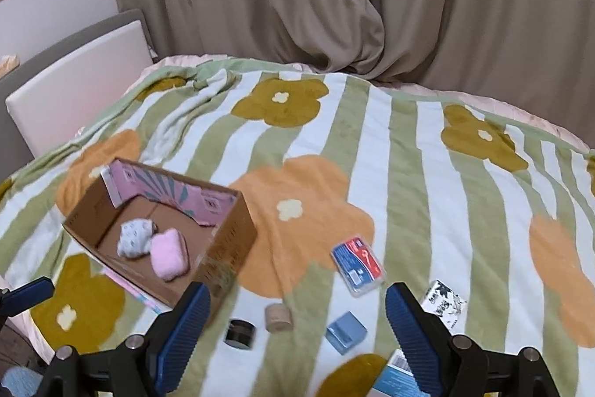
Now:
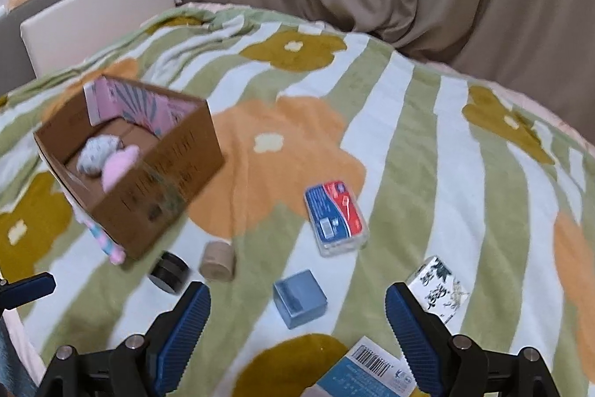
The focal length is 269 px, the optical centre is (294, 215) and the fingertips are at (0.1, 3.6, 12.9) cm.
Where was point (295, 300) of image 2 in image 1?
[346, 335]
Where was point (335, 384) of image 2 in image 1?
[385, 385]
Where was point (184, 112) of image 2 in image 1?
[219, 200]
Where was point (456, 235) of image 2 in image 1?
[450, 259]
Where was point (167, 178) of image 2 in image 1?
[223, 262]
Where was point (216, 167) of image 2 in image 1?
[253, 239]
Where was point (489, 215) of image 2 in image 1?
[475, 238]
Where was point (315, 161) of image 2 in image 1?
[332, 220]
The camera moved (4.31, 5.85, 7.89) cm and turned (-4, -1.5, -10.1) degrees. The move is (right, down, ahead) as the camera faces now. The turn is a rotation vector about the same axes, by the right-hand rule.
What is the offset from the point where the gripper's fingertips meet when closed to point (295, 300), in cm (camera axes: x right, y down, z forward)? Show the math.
Match in image 1: (346, 335)
Lens distortion: too large to triangulate
Depth ≈ 22.1 cm
Right of the camera ≈ 0.1 cm
Down from the camera ≈ 7.2 cm
From the fingertips = (right, down, depth) − fingertips = (0.1, 7.2, 22.1) − (0.1, 3.6, 12.9) = (0.0, 3.6, 9.2) cm
Is that point where the fingertips would close? no
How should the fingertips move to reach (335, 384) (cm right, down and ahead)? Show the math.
Match in image 1: (385, 385)
Lens distortion: too large to triangulate
Depth ≈ 17.1 cm
Right of the camera ≈ 3.1 cm
Down from the camera ≈ 12.6 cm
From the fingertips = (right, down, depth) − fingertips = (3.1, 12.6, 17.1) − (0.1, 3.6, 12.9) = (3.0, 9.0, 4.2) cm
Is that point where the fingertips would close? no
